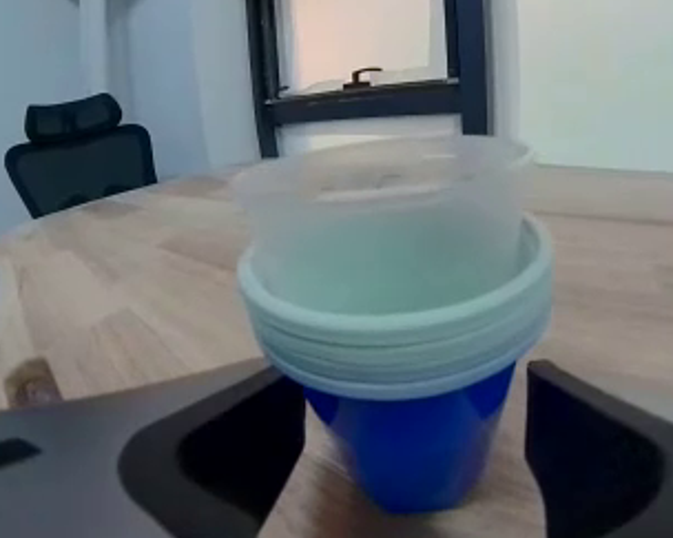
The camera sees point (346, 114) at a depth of 109.8 centimetres.
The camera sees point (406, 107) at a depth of 94.2 centimetres.
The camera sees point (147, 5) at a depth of 116.8 centimetres.
